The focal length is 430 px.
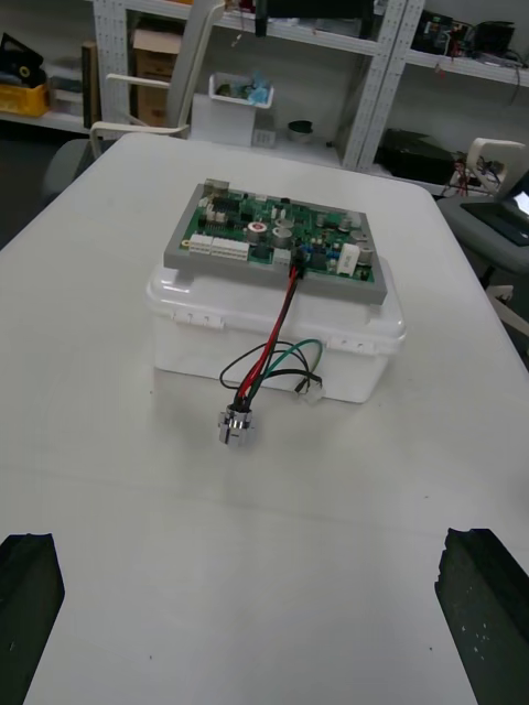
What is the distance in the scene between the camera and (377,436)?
0.44m

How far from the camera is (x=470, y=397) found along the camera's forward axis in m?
0.51

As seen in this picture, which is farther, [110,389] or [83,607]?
[110,389]

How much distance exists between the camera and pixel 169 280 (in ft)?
1.28

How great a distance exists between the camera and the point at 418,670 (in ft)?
0.96

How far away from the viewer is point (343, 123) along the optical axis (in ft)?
8.96

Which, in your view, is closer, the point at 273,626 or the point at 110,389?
the point at 273,626

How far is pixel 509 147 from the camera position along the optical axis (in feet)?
5.50

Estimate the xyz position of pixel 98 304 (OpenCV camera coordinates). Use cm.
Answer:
(-19.7, -5.6, 52.6)

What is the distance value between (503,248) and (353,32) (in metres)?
1.57

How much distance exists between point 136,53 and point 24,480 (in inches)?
104.11

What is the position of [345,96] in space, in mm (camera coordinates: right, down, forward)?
(533, -1604, 2697)

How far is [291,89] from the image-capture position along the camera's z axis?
270.1 centimetres

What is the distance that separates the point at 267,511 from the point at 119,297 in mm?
326

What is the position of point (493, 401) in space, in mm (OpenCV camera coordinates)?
(275, 60, 508)

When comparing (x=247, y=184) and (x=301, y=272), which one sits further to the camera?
(x=247, y=184)

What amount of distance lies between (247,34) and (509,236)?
201.7 cm

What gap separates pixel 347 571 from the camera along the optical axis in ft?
1.10

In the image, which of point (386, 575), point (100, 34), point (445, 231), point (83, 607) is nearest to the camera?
point (83, 607)

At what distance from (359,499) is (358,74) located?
2873 mm

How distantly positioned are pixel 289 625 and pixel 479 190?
289.9 cm

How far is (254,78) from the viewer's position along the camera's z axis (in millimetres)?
2544

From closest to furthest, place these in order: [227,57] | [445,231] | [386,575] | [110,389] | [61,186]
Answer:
[386,575] → [110,389] → [445,231] → [61,186] → [227,57]
